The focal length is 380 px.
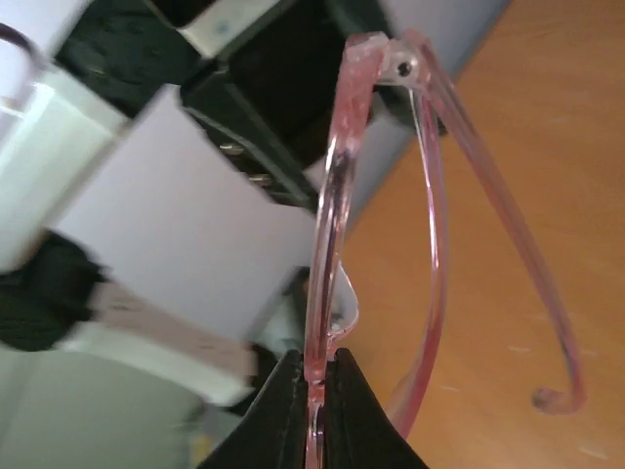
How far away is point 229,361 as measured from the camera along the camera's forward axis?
44.2 cm

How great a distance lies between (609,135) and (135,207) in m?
0.655

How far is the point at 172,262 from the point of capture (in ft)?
2.393

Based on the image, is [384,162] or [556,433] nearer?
[556,433]

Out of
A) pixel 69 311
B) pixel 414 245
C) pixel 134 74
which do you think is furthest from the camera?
pixel 414 245

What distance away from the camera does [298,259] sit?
2.618 ft

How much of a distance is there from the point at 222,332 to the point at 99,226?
1.134 feet

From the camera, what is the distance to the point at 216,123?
136mm

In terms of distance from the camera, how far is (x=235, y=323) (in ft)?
2.780

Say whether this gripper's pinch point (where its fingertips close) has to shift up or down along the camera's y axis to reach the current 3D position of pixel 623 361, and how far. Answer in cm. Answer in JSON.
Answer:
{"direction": "down", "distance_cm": 5.9}

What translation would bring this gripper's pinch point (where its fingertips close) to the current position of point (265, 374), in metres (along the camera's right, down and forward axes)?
(-0.059, 0.140, 0.369)

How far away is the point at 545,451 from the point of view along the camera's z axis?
289 millimetres

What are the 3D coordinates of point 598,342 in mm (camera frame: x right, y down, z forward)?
(217, 83, 287)

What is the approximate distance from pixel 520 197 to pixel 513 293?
3.97 inches

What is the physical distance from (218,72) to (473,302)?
0.350 meters

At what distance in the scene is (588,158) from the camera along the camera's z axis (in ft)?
1.128

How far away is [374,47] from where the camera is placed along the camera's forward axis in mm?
76

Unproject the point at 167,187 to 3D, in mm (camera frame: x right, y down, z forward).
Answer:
(-248, -78, 654)

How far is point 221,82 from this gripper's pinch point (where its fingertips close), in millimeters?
98

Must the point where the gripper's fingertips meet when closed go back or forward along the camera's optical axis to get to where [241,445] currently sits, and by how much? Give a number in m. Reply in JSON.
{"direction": "back", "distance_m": 0.043}

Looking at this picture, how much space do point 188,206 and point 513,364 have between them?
0.552m

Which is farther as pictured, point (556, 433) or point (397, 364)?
point (397, 364)

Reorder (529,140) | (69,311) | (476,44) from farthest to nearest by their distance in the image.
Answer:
(476,44) → (529,140) → (69,311)

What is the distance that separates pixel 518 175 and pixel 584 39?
154 mm

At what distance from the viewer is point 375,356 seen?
0.482 m

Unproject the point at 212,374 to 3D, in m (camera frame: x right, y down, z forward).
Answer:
(-0.111, 0.157, 0.422)
